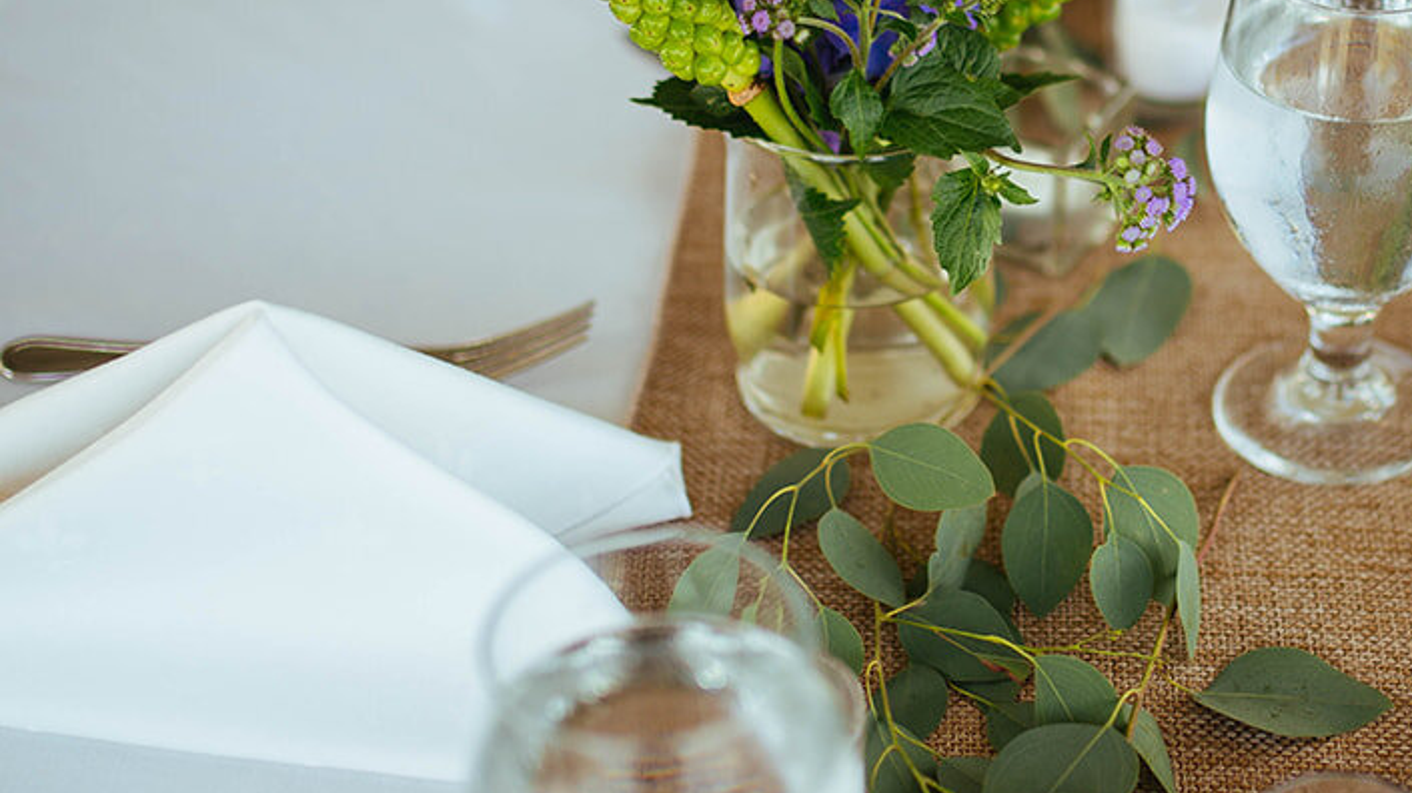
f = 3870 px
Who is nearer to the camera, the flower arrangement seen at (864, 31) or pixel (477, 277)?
Pretty sure it's the flower arrangement seen at (864, 31).
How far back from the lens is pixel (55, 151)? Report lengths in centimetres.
Maybe 117.5cm.
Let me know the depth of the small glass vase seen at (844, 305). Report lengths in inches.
40.3in or so.
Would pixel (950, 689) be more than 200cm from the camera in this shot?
no
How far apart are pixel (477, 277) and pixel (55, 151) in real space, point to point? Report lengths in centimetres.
I get 14.9cm.
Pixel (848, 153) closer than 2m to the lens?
yes
